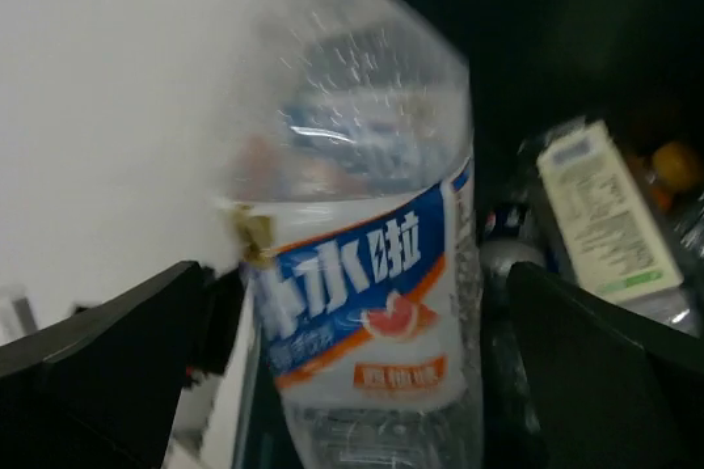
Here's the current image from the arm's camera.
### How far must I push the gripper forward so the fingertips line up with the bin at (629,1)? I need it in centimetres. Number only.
18.0

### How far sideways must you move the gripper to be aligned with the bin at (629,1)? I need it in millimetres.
right by 150

